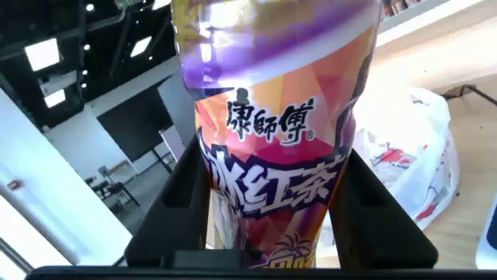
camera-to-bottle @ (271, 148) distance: 7 cm
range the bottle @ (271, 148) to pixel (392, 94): 49 cm
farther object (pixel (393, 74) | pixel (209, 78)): Pixel (393, 74)
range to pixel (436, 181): 31 cm
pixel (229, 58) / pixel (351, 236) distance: 7 cm
